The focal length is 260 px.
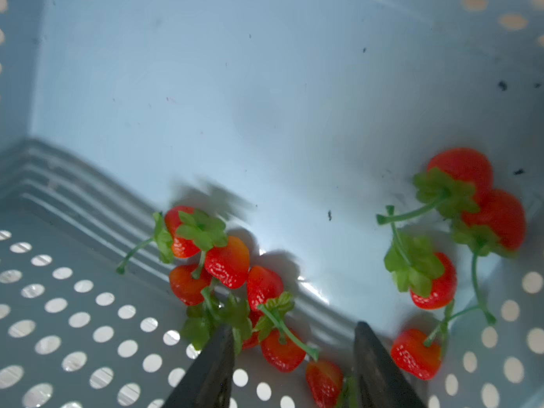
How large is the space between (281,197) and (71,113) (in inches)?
5.15

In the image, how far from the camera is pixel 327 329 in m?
0.154

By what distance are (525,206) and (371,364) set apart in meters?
0.105

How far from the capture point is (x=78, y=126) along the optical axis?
6.20 inches

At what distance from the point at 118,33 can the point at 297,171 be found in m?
0.115

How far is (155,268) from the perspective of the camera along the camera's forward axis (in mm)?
170

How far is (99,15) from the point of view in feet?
0.453

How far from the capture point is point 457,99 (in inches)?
4.36

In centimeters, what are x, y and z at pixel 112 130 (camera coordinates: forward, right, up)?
(15.3, -9.0, 3.9)

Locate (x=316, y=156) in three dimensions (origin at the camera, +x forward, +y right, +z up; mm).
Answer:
(131, 23, 23)

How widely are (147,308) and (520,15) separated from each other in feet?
0.708

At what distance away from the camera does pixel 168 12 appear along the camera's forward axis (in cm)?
13.0

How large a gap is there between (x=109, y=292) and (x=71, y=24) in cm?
14.3

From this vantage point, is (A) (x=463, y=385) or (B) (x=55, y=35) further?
(B) (x=55, y=35)

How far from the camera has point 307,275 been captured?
14.8 centimetres

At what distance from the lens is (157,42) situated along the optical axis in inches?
5.31

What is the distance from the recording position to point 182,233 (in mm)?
139

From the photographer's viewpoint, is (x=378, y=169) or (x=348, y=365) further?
(x=348, y=365)

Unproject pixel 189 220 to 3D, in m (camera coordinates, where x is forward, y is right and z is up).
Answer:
(0.141, -0.043, -0.008)

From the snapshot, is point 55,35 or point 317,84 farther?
point 55,35

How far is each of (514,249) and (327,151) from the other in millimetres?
91
